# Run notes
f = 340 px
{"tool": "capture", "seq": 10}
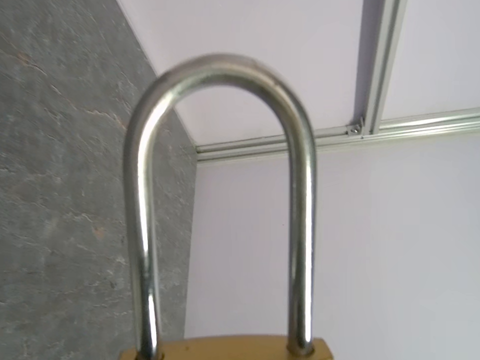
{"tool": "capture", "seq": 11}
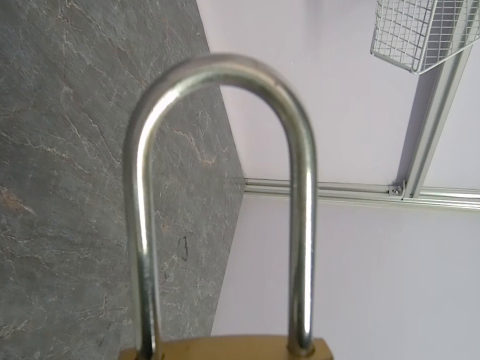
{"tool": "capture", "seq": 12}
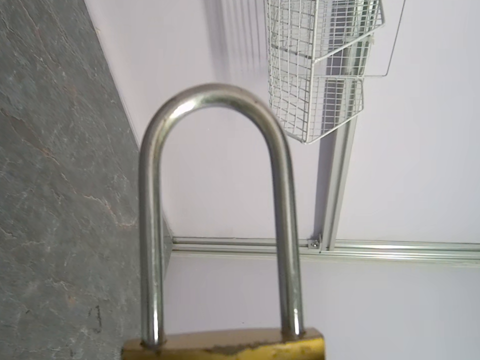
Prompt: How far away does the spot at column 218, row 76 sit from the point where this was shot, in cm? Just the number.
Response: 58.5

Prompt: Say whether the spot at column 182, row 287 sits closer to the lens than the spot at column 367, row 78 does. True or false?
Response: false

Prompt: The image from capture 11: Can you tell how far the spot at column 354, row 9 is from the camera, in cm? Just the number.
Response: 54.9

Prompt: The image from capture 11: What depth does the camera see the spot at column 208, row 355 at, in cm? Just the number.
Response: 8.5

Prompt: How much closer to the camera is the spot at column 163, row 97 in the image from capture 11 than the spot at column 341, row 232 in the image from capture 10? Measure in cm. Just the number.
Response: 63.0

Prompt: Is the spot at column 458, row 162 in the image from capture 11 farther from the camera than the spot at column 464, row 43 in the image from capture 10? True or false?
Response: true

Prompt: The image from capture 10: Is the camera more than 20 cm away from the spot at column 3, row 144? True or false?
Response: true

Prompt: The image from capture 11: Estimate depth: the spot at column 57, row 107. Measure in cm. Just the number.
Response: 27.7

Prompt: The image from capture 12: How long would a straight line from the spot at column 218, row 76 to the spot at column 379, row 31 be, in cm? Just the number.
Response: 25.0

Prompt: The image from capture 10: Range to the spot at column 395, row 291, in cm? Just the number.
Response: 63.9

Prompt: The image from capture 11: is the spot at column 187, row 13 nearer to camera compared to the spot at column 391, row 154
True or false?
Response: true

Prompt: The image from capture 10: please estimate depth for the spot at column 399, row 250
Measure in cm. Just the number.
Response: 67.0

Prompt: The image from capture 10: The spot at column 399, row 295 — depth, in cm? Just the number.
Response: 63.5

